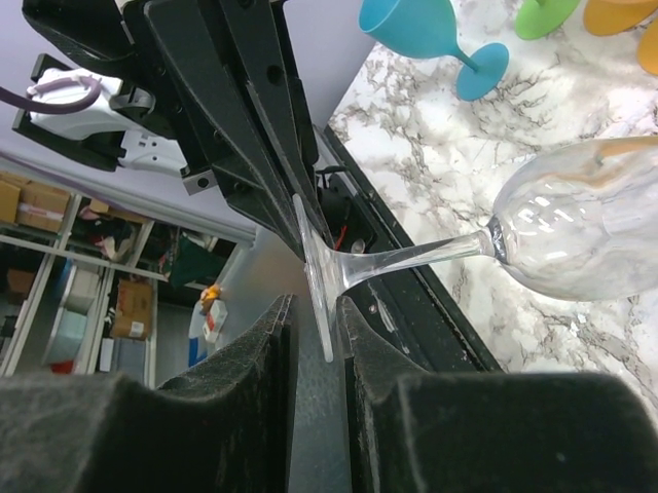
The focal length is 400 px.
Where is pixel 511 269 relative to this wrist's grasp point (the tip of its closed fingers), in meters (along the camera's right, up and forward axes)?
(0.081, 0.011, 0.019)

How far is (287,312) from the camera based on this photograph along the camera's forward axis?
11.7 cm

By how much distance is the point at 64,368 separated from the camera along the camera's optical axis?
2.366 m

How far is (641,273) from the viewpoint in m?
0.148

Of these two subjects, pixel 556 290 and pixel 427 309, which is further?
pixel 427 309

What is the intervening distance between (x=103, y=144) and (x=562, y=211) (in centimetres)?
50.3

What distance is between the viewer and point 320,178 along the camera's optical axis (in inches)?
28.77

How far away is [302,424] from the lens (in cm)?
60.5

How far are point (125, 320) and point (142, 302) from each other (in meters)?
0.190

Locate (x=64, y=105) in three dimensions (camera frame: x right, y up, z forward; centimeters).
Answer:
(-25.3, 13.6, 37.6)

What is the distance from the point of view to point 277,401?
85 millimetres

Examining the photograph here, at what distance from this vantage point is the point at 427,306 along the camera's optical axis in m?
0.472

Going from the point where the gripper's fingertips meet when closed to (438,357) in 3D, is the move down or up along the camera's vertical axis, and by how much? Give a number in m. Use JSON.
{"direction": "down", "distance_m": 0.099}

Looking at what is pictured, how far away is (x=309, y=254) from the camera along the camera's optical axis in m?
0.164

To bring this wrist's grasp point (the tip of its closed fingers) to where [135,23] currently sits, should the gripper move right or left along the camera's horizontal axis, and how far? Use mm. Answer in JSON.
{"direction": "left", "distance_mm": 78}

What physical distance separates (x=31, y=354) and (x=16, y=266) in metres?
0.529

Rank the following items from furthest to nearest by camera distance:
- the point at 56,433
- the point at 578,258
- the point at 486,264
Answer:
1. the point at 486,264
2. the point at 578,258
3. the point at 56,433

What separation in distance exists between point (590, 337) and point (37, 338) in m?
2.824

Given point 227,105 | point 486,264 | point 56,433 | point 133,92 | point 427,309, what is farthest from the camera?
point 427,309

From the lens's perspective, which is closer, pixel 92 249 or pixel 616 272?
pixel 616 272

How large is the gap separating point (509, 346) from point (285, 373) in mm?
336

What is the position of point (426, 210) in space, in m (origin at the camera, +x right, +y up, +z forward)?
(0.120, 0.050, 0.516)

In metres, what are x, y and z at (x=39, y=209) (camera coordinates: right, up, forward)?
(-1.605, 0.222, 2.185)

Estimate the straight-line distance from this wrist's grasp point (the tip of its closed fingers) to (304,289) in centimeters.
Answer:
56.0

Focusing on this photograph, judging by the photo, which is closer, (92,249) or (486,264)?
(486,264)

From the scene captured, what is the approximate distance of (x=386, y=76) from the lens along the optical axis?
682 mm

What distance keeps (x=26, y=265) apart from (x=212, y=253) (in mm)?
1084
